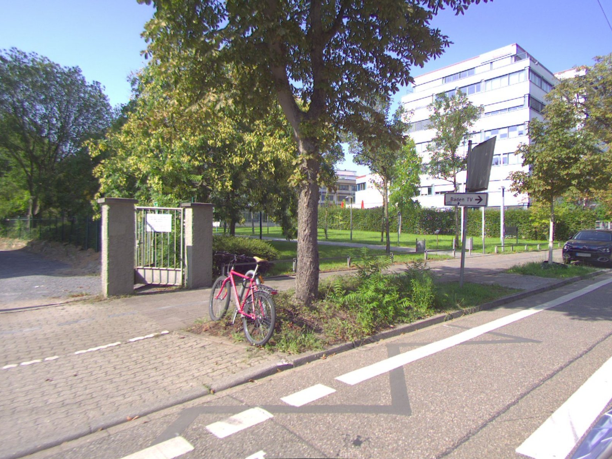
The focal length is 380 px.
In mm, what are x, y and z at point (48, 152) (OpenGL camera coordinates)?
(-22141, 6401, -32915)

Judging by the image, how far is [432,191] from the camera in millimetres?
52772

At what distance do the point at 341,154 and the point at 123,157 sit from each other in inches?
498

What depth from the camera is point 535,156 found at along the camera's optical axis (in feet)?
43.2

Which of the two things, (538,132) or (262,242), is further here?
(538,132)

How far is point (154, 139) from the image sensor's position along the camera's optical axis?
35.6 feet

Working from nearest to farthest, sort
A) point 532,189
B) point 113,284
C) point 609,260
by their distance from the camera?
point 113,284 < point 532,189 < point 609,260

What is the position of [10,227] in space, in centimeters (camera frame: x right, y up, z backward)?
(-2532, 21, -3295)

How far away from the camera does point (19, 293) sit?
8310 mm

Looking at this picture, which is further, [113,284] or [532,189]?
[532,189]

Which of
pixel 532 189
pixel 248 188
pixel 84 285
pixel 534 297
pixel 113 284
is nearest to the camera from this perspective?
pixel 113 284

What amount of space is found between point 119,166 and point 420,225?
134 ft

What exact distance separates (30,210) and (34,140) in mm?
5753

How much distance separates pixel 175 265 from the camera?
9.12 meters

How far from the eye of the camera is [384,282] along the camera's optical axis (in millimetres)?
6801

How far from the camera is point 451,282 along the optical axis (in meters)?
9.53

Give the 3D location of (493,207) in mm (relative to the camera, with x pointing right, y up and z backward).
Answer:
(20464, 2285, -40994)

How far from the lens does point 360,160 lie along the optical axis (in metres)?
19.0

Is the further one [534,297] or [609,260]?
[609,260]

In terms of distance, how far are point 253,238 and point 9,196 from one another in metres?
35.8

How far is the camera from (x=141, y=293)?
7.91 m

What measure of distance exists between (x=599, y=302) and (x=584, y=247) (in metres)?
9.56

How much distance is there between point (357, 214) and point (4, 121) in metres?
40.7
